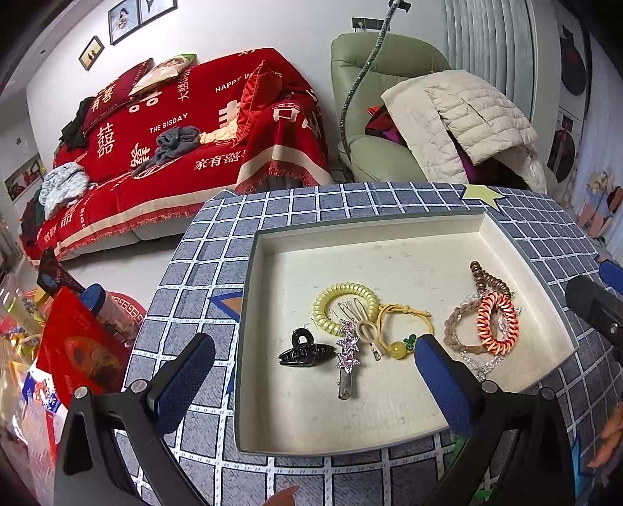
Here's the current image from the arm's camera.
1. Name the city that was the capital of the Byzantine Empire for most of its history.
Constantinople was the capital of the Byzantine Empire for most of its history.
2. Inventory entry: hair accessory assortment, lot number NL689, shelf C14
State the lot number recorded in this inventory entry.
Lot number NL689
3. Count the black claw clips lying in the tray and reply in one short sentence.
There is one black claw clip in the tray.
4. Point (465, 112) and the cream jacket @ (459, 116): distance? [centimetres] No need to be exact.
2 centimeters.
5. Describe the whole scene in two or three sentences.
A shallow tray of hair accessories and bracelets sits on a table with a blue-grey checked cover, with dark gripper jaws reaching in from the bottom edge. Behind it are a sofa draped in a patterned red cover and a green armchair with a pale quilted jacket on it. Framed pictures hang on the white wall.
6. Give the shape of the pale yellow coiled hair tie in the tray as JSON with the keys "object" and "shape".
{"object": "pale yellow coiled hair tie", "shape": "ring"}
